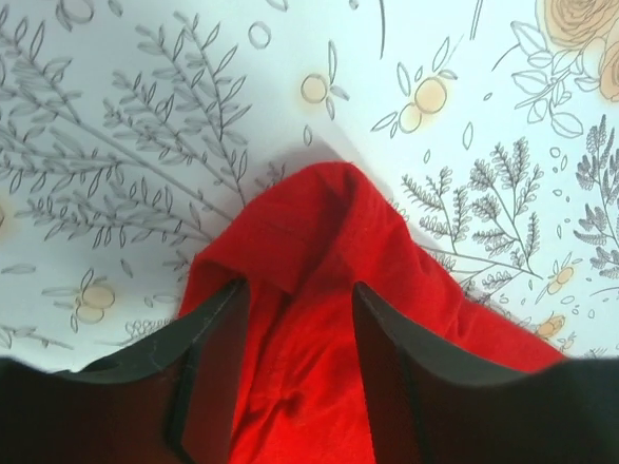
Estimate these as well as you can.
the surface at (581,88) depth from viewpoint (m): 0.161
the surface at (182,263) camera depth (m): 0.140
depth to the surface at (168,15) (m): 0.105
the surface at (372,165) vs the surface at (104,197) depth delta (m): 0.025
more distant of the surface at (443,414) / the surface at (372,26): surface at (372,26)
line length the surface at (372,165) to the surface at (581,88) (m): 0.090
